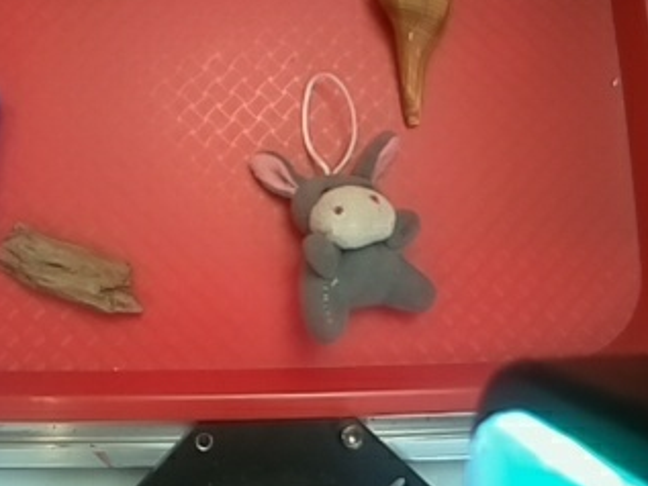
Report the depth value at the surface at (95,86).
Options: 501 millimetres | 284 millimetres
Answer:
284 millimetres
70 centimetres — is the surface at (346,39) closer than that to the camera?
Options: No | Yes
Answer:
Yes
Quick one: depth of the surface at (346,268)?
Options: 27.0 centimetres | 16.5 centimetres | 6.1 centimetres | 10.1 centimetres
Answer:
27.0 centimetres
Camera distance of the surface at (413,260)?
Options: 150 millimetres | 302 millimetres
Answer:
302 millimetres
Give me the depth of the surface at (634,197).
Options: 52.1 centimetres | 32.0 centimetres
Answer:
32.0 centimetres
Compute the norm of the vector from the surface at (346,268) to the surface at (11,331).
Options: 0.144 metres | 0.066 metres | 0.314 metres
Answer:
0.144 metres
